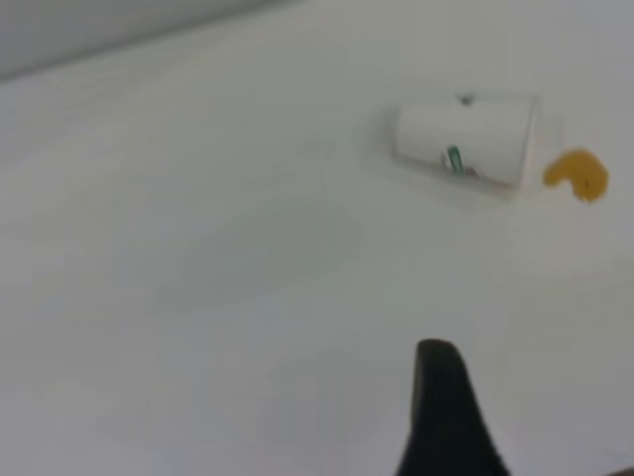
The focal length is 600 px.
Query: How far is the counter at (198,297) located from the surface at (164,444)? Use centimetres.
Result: 13.0 cm.
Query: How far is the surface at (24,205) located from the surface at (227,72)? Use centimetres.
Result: 25.0 cm.
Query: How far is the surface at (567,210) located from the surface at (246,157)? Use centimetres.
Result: 31.5 cm.
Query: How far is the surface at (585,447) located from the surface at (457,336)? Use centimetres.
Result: 13.0 cm.
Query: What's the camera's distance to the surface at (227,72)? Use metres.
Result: 0.661 m.
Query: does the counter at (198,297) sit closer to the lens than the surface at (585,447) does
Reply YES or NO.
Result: NO.
